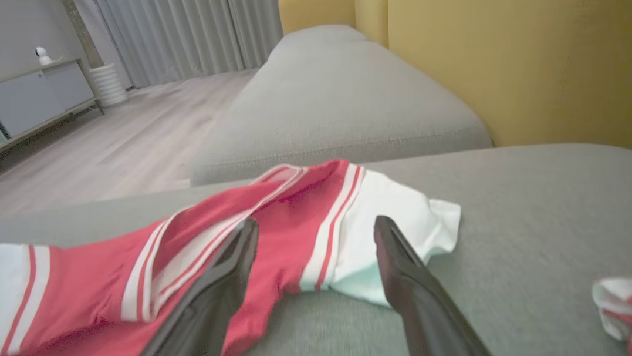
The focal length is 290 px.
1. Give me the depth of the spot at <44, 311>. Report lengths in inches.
About 6.9 in.
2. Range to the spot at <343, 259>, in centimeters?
About 19.1 cm.
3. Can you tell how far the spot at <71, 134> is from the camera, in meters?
About 2.172 m.
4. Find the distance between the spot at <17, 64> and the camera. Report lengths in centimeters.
About 213.2 cm.
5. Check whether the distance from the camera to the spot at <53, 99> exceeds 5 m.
No.
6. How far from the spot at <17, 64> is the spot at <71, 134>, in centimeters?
About 66.5 cm.
